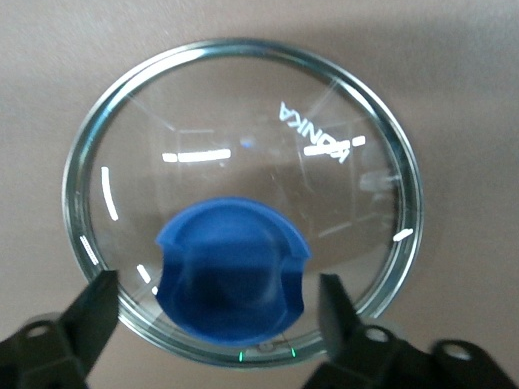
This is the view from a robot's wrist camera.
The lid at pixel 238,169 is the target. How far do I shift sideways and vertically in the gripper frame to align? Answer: 0.3 inches right, then 2.0 inches up
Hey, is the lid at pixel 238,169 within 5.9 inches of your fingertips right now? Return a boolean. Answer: true
